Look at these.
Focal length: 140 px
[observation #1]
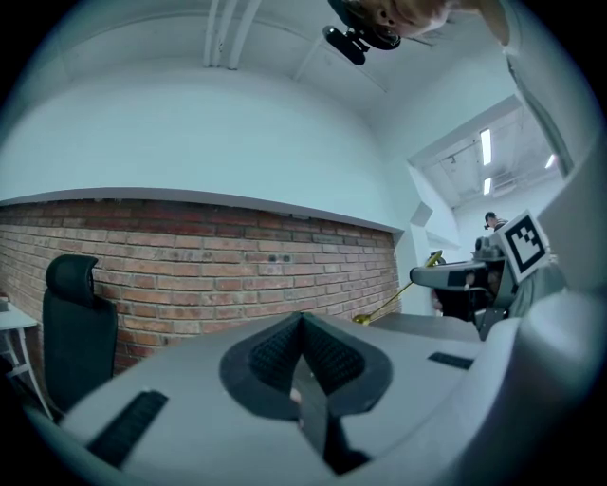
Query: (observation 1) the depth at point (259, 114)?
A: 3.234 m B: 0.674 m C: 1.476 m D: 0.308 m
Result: B
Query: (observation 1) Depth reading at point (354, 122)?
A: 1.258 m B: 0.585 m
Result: A
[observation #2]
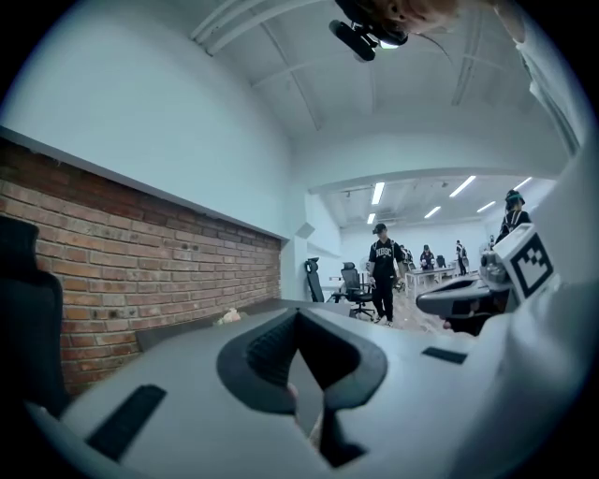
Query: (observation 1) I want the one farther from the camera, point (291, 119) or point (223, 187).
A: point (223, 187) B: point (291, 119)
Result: B
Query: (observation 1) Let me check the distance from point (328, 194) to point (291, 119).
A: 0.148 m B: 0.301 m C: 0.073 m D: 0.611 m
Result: D
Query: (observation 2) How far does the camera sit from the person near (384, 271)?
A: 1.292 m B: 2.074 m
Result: B
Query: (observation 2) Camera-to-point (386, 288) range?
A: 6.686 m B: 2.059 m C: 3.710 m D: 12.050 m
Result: B
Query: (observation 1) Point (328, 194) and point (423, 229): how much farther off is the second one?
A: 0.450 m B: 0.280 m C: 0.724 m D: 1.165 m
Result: A
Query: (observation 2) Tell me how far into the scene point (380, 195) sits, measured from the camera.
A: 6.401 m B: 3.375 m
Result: B
